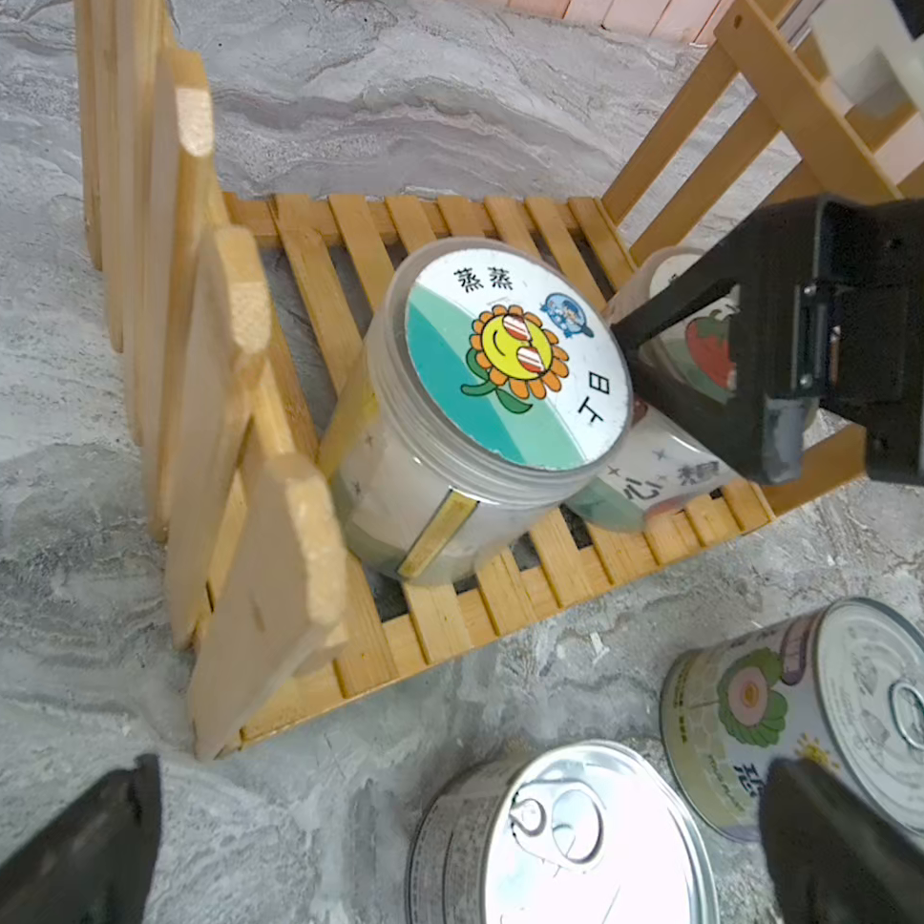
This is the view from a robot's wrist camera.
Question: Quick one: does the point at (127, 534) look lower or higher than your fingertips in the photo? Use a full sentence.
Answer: The point at (127, 534) is higher in the photo.

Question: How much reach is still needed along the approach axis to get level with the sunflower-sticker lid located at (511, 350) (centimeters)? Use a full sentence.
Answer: The sunflower-sticker lid located at (511, 350) lies ahead of the gripper tips, along the gripper axis, by 11.5 centimeters.

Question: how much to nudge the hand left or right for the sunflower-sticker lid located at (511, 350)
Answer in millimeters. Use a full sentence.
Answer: Measured left/right from the fingertips, the sunflower-sticker lid located at (511, 350) sits 15 millimeters to the right.

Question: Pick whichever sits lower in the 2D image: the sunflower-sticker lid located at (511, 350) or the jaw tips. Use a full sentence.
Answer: In the 2D image, the jaw tips appear lower than the sunflower-sticker lid located at (511, 350).

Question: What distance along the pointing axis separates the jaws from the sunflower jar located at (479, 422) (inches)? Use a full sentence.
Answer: In the gripper's forward direction, the gap from the tips to the sunflower jar located at (479, 422) measures 3.6 inches.

